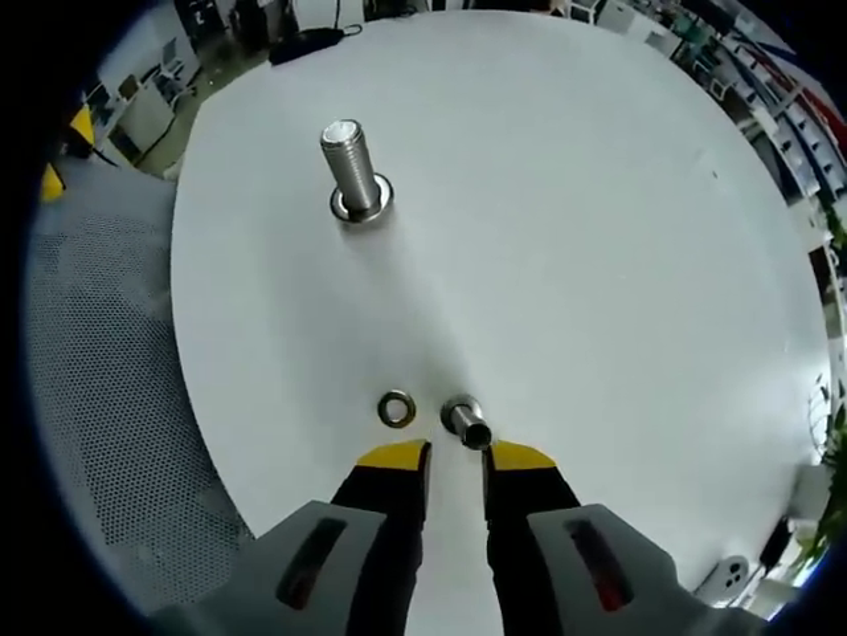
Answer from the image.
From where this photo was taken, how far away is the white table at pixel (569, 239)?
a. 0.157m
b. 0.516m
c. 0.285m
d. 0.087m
a

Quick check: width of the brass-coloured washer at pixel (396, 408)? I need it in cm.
1.9cm

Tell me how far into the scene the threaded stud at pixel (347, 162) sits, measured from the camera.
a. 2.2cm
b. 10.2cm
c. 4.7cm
b

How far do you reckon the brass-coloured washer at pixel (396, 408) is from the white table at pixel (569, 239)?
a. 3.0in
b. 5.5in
b

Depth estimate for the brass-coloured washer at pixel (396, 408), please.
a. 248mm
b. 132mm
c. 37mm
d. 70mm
b

